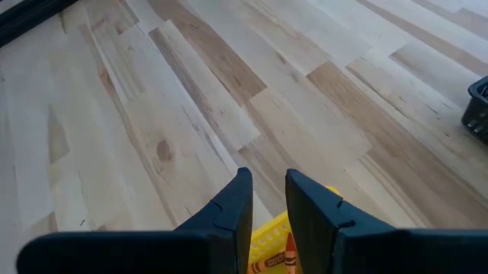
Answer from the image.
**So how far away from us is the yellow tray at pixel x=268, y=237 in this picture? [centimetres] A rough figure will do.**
20cm

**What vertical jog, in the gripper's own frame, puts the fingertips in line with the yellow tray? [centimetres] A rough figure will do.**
down 9cm

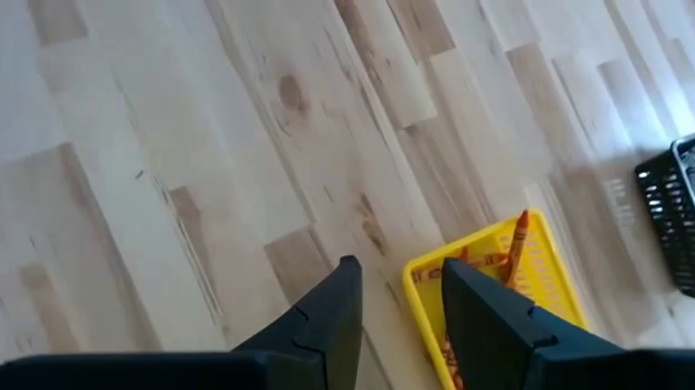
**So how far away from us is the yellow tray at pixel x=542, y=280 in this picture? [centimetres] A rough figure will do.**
28cm

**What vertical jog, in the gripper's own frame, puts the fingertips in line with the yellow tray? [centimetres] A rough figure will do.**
down 9cm

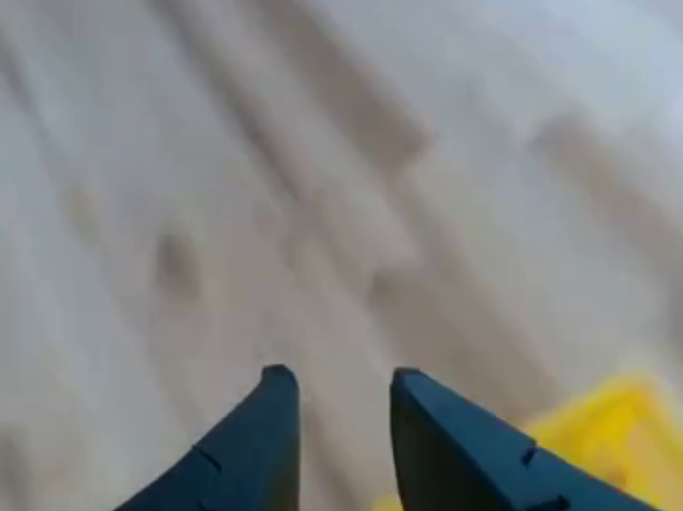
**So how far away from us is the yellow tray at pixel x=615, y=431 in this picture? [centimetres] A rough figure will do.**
23cm

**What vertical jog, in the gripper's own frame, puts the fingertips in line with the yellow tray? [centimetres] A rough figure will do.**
down 8cm

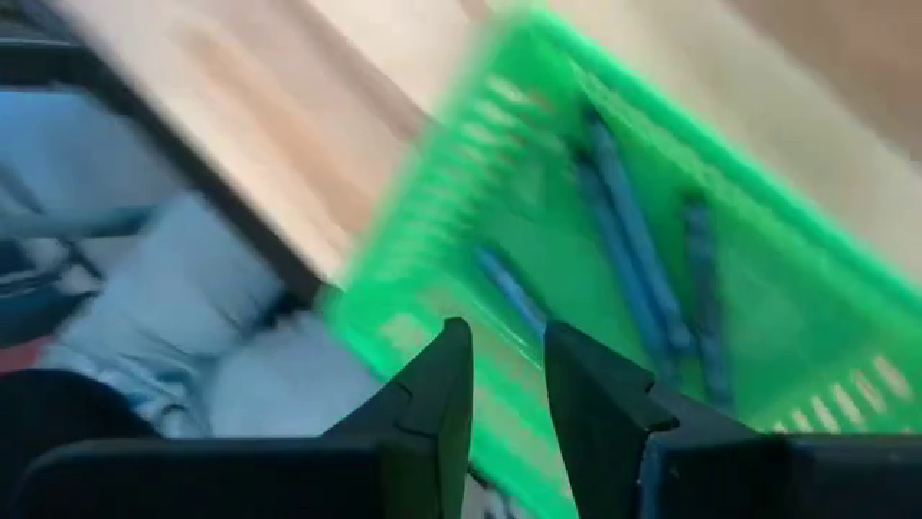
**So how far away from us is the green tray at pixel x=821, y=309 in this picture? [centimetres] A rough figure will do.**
15cm

